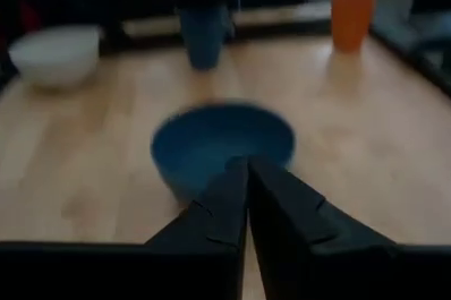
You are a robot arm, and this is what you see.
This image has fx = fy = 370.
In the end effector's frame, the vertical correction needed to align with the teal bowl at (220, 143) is 0.138 metres down.
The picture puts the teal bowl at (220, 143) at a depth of 0.439 metres.
